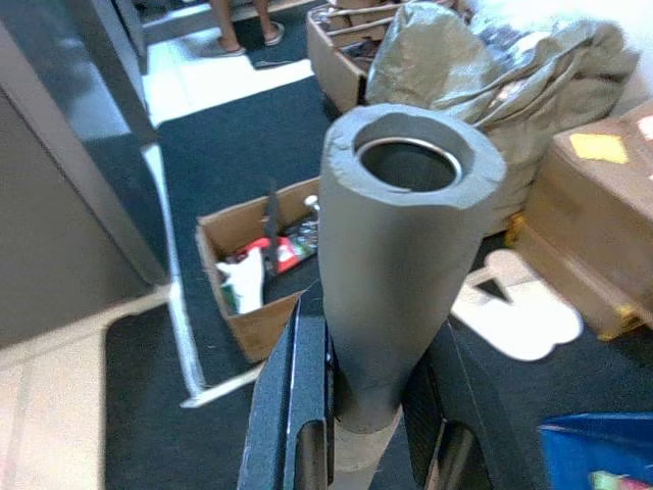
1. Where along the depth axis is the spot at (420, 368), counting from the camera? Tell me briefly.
Maybe 7.9cm.
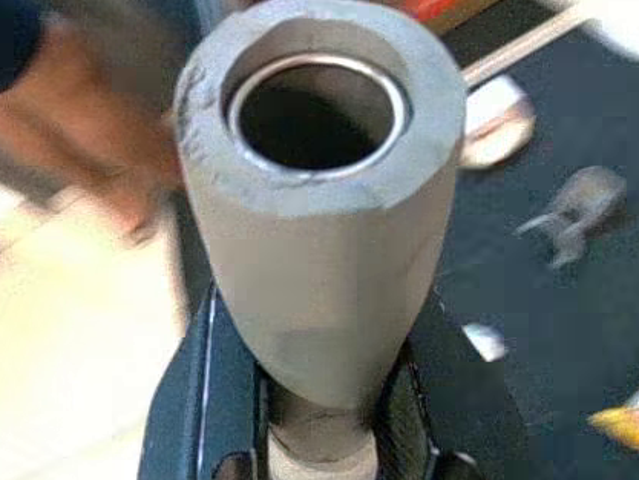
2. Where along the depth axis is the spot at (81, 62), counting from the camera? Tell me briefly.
Maybe 89.8cm.
